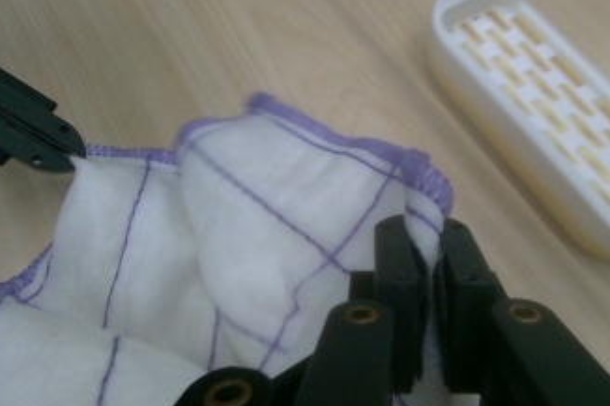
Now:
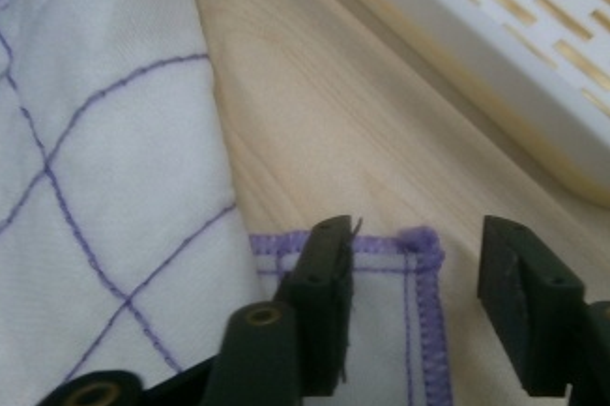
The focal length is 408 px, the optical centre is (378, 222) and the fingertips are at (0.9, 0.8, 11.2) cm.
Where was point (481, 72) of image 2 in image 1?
[529, 159]
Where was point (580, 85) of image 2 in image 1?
[590, 177]
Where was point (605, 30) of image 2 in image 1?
out of view
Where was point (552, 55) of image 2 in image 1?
[575, 155]
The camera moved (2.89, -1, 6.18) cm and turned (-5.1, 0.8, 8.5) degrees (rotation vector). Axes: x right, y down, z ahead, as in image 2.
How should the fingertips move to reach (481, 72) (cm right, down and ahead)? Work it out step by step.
In image 1: (529, 159)
Lens distortion: small
With the camera's turn undone = (529, 159) rotated by (5.1, -0.8, -8.5) degrees = (512, 100)
Parallax in x = 512 - 481 = 31 px
Pixels from centre = 512 - 378 = 134 px
Depth = (focal length · move right - pixels from centre · move ahead) / parallax = (408 · 2.89 - 134 · 6.18) / 31 = (1179.12 - 828.12) / 31 = 351 / 31 = 11.3 cm
Right of the camera = (x - centre x) · depth / focal length = (481 - 378) · 11.3 / 408 = 2.9 cm
Down from the camera = (y - centre y) · depth / focal length = (72 - 222) · 11.3 / 408 = -4.2 cm
From the fingertips = (right, down, depth) - fingertips = (2.9, -4.2, 11.3) - (0.9, 0.8, 11.2) = (2.0, -5.0, 0.1) cm
Between the fingers? no
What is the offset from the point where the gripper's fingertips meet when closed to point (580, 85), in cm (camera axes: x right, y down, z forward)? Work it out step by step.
In image 1: (590, 177)
Lens distortion: small
With the camera's turn undone = (590, 177) rotated by (5.1, -0.8, -8.5) degrees = (575, 109)
Parallax in y = 109 - 85 = 24 px
Pixels from centre = 109 - 222 = -113 px
Depth = (focal length · move down - pixels from centre · move ahead) / parallax = (408 · (-1) - (-113) · 6.18) / 24 = (-408 - (-698.34)) / 24 = 290.34 / 24 = 12.1 cm
Right of the camera = (x - centre x) · depth / focal length = (580 - 378) · 12.1 / 408 = 6.0 cm
Down from the camera = (y - centre y) · depth / focal length = (85 - 222) · 12.1 / 408 = -4.1 cm
From the fingertips = (right, down, depth) - fingertips = (6.0, -4.1, 12.1) - (0.9, 0.8, 11.2) = (5.1, -4.9, 0.9) cm
Between the fingers? no
